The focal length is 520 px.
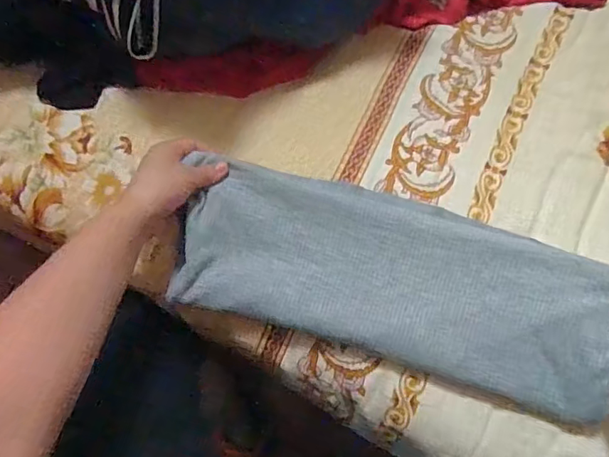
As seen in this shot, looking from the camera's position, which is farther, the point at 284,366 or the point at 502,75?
the point at 502,75

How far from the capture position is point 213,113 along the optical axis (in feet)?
2.056

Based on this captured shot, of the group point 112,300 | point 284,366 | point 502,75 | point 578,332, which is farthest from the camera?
point 502,75

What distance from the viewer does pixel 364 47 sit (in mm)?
628

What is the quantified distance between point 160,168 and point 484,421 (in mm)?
389

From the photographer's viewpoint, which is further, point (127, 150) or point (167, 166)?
point (127, 150)

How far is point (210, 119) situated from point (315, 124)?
12.8 centimetres

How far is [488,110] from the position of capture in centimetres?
59.2

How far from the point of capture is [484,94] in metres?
0.598

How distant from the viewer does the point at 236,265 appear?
1.680 ft

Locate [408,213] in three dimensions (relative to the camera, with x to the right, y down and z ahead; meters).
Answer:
(0.103, -0.015, 0.520)

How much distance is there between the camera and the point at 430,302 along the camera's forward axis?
1.607 feet

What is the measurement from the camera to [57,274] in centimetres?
38.8

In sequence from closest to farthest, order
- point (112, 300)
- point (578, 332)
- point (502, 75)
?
point (112, 300) → point (578, 332) → point (502, 75)

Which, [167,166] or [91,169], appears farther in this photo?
[91,169]

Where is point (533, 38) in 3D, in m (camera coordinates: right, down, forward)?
(0.274, -0.227, 0.623)

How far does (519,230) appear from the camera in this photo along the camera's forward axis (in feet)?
1.789

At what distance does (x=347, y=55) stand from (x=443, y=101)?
0.131 m

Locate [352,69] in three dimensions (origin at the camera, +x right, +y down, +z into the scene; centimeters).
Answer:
(5.8, -19.1, 62.5)

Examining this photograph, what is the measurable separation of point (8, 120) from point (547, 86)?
629 mm

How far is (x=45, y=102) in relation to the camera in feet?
1.983

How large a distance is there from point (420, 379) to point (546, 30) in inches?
17.39

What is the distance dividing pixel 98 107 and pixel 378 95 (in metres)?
0.321
